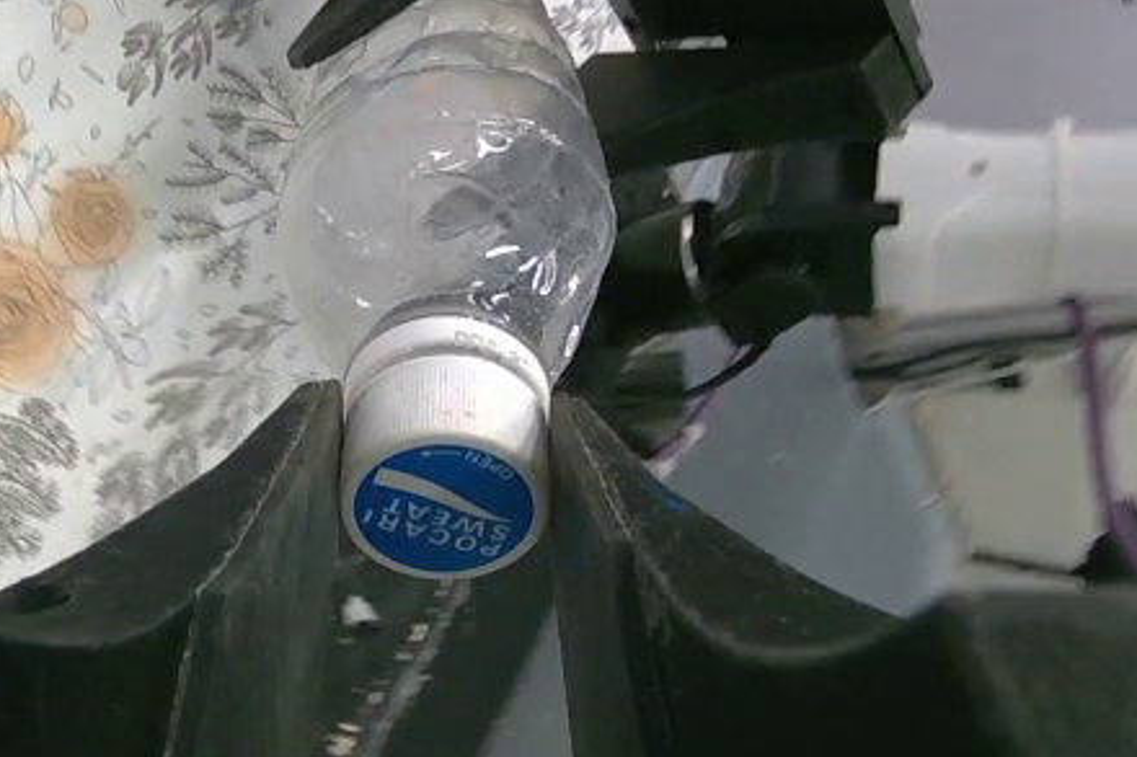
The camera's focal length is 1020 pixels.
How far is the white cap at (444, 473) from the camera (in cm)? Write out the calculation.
Real size: about 3.8 cm
Opposite edges: (442, 577), (448, 316)
Size in the image = sqrt((448 - 442)^2 + (577 - 316)^2) = 261 px
Distance = focal length * real size / size in the image = 1020 * 3.8 / 261 = 14.9 cm
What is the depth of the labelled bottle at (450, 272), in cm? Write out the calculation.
Real size: about 6.1 cm
Opposite edges: (297, 309), (614, 233)
Size in the image = sqrt((614 - 297)^2 + (309 - 233)^2) = 326 px
Distance = focal length * real size / size in the image = 1020 * 6.1 / 326 = 19.1 cm
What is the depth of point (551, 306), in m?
0.177
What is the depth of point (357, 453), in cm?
13.7
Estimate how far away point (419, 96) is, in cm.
19.0
